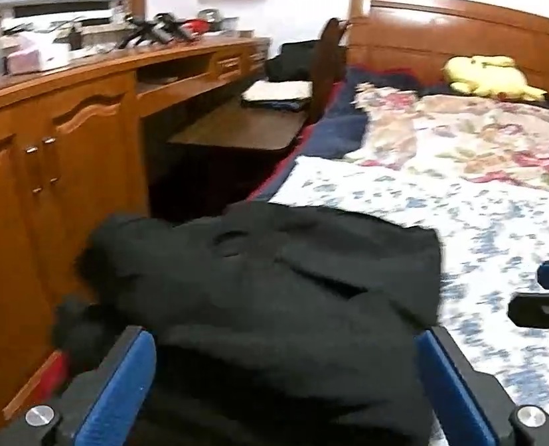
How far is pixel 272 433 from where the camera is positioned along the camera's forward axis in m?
0.19

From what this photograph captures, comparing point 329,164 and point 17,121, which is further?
point 329,164

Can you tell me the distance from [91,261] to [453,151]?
3.373 ft

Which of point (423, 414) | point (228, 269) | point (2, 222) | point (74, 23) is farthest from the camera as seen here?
point (74, 23)

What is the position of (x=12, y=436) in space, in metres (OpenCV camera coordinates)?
(-0.054, 0.043, 0.063)

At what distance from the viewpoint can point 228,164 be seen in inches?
50.47

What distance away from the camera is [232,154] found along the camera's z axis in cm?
126.2

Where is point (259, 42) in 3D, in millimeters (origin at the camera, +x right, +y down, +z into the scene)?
(-76, -857, 1815)

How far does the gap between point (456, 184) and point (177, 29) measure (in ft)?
3.78

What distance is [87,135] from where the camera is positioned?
2.704ft

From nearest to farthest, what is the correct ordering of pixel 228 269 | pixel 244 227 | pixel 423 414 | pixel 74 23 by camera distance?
pixel 423 414 < pixel 228 269 < pixel 244 227 < pixel 74 23

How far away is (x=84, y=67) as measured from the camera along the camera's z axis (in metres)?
0.78

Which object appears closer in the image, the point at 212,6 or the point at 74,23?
the point at 74,23

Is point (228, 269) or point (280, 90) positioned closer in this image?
point (228, 269)

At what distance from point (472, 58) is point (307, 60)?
0.76 m

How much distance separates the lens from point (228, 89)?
5.521ft

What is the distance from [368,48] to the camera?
1.82m

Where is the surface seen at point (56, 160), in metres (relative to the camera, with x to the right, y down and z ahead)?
(-0.444, -0.129, 0.745)

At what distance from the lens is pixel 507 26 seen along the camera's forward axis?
1609 mm

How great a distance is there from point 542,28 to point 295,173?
1.73m

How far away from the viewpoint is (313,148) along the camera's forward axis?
99.7 centimetres

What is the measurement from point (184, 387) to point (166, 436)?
3.7 cm

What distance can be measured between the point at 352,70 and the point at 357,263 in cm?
151.4
